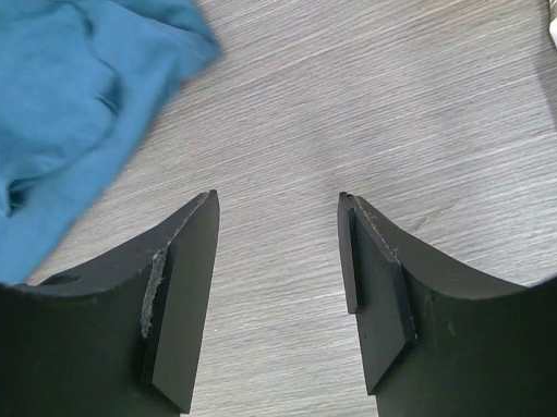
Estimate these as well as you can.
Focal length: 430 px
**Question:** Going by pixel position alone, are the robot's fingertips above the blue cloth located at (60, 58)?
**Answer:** no

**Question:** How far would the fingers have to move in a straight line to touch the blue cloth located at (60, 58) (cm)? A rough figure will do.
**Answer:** 31

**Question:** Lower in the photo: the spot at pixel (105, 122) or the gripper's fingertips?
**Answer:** the gripper's fingertips

